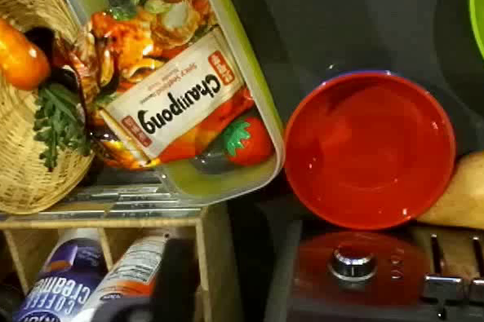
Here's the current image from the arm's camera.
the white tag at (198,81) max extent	0.111 metres
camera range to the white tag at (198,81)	0.488 metres
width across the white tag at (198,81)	0.053 metres
